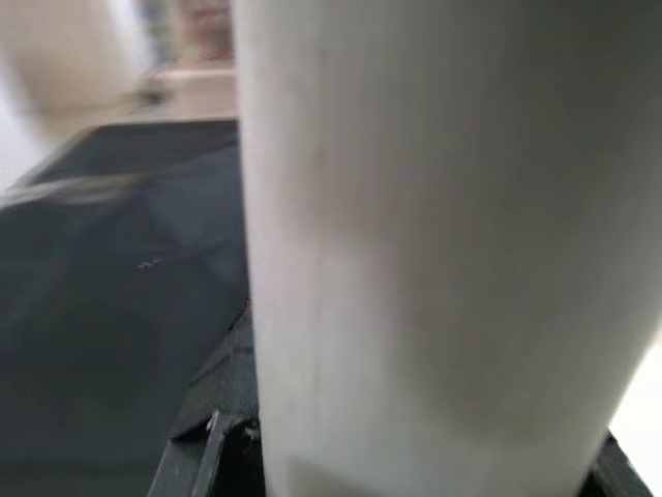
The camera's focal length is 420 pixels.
> Please report the distance between the lens and the spot at pixel (428, 295). (Unit: centimetres)
4.8 cm
> Which of the spot at pixel (198, 415) or the spot at pixel (468, 18) is the shorter distance from the camera?
the spot at pixel (468, 18)
> I want the depth gap: how far behind the spot at pixel (302, 58) is the spot at pixel (229, 367)? (Unit: centimetres)
2.9 cm
> What is the depth value of the leg located at (414, 259)? (Unit: centimetres)
4.7 cm
